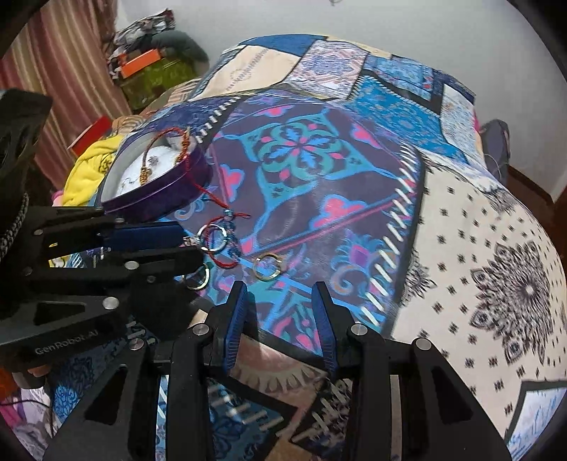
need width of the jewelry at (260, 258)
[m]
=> 0.021 m
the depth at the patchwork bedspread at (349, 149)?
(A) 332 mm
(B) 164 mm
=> B
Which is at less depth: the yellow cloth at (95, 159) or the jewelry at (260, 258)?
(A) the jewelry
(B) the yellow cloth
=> A
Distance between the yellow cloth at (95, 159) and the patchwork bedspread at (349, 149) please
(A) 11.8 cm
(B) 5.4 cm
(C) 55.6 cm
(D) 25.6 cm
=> C
